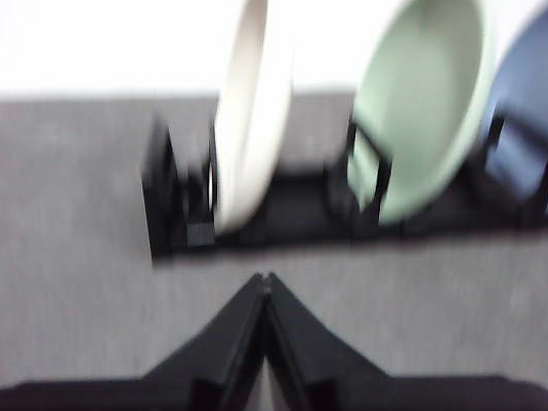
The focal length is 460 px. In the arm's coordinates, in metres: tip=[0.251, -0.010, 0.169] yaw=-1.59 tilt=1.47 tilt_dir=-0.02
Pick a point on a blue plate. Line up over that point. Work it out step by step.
Blue plate: pixel (543, 113)
Where the gripper would land: below the picture
Gap right in the picture ≈ 0.276 m
Gap up in the picture ≈ 0.345 m
Picture right, in the arm's axes = (cos(yaw), sin(yaw)) = (cos(-1.59), sin(-1.59)) = (-0.019, -1.000)
Picture up, in the arm's axes = (-sin(yaw), cos(yaw)) = (1.000, -0.019)
Move = gap right * picture right + gap up * picture up = 0.276 * (-0.019, -1.000) + 0.345 * (1.000, -0.019) = (0.340, -0.283) m
Target = tip + move = (0.251, -0.010) + (0.340, -0.283) = (0.591, -0.293) m
Distance to move = sqrt(0.340^2 + (-0.283)^2) = 0.442 m
Lined up before the move (within 0.02 m)? 0.442 >= 0.02, so no
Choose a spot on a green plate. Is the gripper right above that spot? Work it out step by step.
Green plate: pixel (425, 91)
Where the gripper would land: below the picture
Gap right in the picture ≈ 0.141 m
Gap up in the picture ≈ 0.302 m
Picture right, in the arm's axes = (cos(yaw), sin(yaw)) = (cos(-1.59), sin(-1.59)) = (-0.019, -1.000)
Picture up, in the arm's axes = (-sin(yaw), cos(yaw)) = (1.000, -0.019)
Move = gap right * picture right + gap up * picture up = 0.141 * (-0.019, -1.000) + 0.302 * (1.000, -0.019) = (0.299, -0.147) m
Target = tip + move = (0.251, -0.010) + (0.299, -0.147) = (0.550, -0.157) m
Distance to move = sqrt(0.299^2 + (-0.147)^2) = 0.333 m
Lined up (within 0.02 m)? 0.333 >= 0.02, so no
